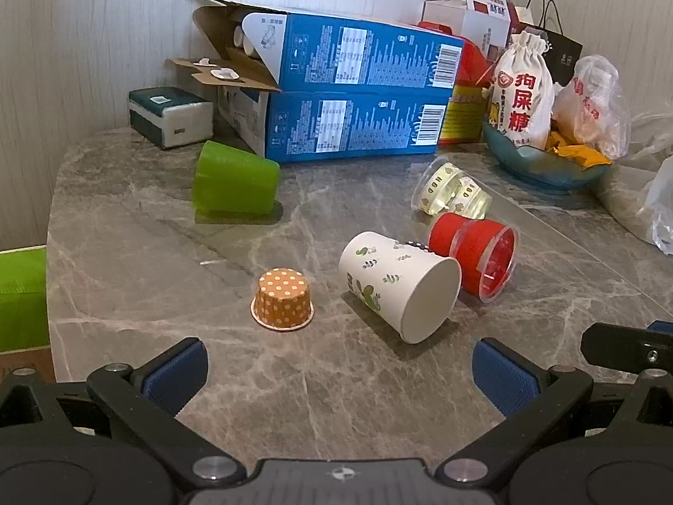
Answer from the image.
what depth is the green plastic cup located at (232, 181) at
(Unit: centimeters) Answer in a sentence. The depth of the green plastic cup located at (232, 181) is 41.1 cm.
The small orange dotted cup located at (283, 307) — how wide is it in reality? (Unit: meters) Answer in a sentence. The real width of the small orange dotted cup located at (283, 307) is roughly 0.043 m.
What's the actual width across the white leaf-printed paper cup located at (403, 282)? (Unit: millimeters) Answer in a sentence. Width-wise, the white leaf-printed paper cup located at (403, 282) comes in at 60 mm.
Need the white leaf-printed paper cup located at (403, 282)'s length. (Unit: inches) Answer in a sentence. Judging from the image, the white leaf-printed paper cup located at (403, 282) is about 3.7 in long.
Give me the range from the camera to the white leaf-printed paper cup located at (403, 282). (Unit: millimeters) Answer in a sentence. The range from the camera to the white leaf-printed paper cup located at (403, 282) is 294 mm.
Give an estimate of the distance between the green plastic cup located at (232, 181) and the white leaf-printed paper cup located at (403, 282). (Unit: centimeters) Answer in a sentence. The distance of the green plastic cup located at (232, 181) from the white leaf-printed paper cup located at (403, 282) is about 21.1 cm.
